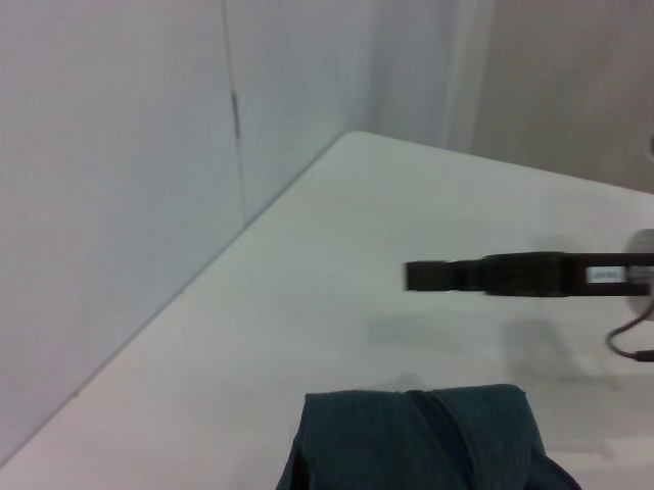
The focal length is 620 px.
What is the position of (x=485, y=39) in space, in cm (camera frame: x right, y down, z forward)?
(34.6, -43.8, 131.6)

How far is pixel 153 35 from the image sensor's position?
42.5 centimetres

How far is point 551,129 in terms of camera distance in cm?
135.1

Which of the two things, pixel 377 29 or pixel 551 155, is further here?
pixel 551 155

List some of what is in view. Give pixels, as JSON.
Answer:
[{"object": "bag", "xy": [419, 440]}]

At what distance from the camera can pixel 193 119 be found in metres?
0.49

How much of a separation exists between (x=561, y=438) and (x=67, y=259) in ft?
1.20

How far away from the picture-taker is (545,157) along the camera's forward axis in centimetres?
139.1

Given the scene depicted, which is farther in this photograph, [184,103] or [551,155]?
[551,155]

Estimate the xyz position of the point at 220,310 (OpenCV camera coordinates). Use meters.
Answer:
(-0.088, 0.055, 0.543)

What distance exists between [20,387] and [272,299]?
21.4 centimetres

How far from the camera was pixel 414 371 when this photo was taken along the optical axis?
0.50 metres

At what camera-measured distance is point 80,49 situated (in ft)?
1.22

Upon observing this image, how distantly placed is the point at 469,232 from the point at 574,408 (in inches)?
8.79

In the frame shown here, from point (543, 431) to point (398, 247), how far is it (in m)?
0.23

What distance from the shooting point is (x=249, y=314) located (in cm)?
54.0

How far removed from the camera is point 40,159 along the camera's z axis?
0.37m

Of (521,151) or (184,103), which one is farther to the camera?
(521,151)
